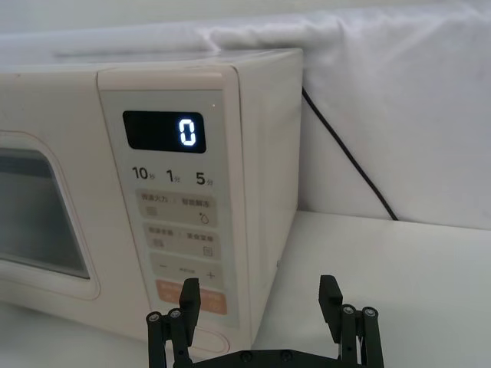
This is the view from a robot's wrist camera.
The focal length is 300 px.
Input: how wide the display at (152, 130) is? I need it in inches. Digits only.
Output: 0.9
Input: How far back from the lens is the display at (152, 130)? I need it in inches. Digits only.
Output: 6.9
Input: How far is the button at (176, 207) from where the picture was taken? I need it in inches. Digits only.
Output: 7.6
